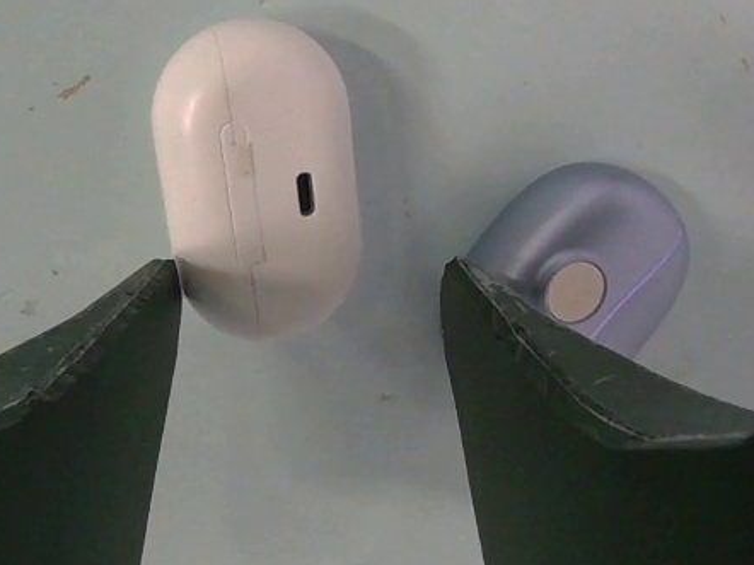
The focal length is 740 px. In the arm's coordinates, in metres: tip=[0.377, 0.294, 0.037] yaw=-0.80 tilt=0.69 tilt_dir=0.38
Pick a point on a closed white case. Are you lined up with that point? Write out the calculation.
Closed white case: at (260, 171)
Going straight down, the gripper lands at: (308, 275)
Error right in the image ≈ -0.010 m
Error up in the image ≈ 0.022 m
Image right, in the arm's axes = (cos(yaw), sin(yaw)) = (cos(-0.80), sin(-0.80)) = (0.697, -0.717)
Image up, in the arm's axes = (-sin(yaw), cos(yaw)) = (0.717, 0.697)
Move = error right × image right + error up × image up = -0.010 × (0.697, -0.717) + 0.022 × (0.717, 0.697) = (0.009, 0.023) m
Goal = tip + move = (0.377, 0.294) + (0.009, 0.023) = (0.386, 0.317) m
Distance to move = √(0.009² + 0.023²) = 0.025 m
Lined up (within 0.02 m)? 0.025 ≥ 0.02, so no
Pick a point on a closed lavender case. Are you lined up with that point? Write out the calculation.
Closed lavender case: at (591, 265)
Going straight down, the gripper lands at: (308, 275)
Error right in the image ≈ 0.063 m
Error up in the image ≈ -0.003 m
Image right, in the arm's axes = (cos(yaw), sin(yaw)) = (cos(-0.80), sin(-0.80)) = (0.697, -0.717)
Image up, in the arm's axes = (-sin(yaw), cos(yaw)) = (0.717, 0.697)
Move = error right × image right + error up × image up = 0.063 × (0.697, -0.717) + (-0.003) × (0.717, 0.697) = (0.042, -0.047) m
Goal = tip + move = (0.377, 0.294) + (0.042, -0.047) = (0.419, 0.247) m
Distance to move = √(0.042² + (-0.047)²) = 0.063 m
Lined up (within 0.02 m)? 0.063 ≥ 0.02, so no
